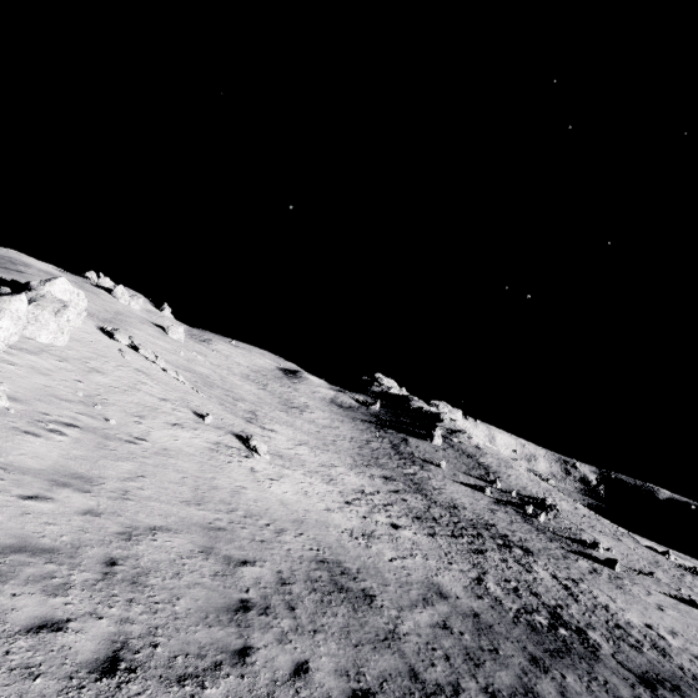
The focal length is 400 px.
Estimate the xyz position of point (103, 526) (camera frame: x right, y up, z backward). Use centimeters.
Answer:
(-553, -404, -880)

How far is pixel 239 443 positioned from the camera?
919 inches

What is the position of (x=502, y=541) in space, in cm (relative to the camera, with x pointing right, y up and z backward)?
(1201, -1522, -3059)

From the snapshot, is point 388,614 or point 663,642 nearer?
point 388,614

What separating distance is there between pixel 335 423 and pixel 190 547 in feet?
193

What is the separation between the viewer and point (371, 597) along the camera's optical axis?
12186 millimetres

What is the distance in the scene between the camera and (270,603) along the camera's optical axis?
9.00 metres

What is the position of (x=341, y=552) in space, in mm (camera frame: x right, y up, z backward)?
(-293, -8075, -15311)

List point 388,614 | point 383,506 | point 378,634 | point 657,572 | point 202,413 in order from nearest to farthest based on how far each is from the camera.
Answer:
1. point 378,634
2. point 388,614
3. point 202,413
4. point 383,506
5. point 657,572

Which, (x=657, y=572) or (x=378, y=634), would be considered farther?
(x=657, y=572)

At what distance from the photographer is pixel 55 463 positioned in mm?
10535

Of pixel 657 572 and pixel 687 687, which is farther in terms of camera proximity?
pixel 657 572

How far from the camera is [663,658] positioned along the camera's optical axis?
1755 centimetres

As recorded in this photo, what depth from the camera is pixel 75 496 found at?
31.1 feet

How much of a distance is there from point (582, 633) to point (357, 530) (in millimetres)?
10644

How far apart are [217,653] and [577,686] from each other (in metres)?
11.3

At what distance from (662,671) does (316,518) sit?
1549 cm

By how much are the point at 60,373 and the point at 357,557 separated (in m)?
14.8

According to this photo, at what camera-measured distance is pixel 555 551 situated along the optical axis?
34.4 metres

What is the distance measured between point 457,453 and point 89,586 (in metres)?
73.7

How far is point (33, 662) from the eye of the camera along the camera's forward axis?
4.69m

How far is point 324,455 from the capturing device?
3830cm

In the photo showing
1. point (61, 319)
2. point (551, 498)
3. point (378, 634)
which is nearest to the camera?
point (378, 634)
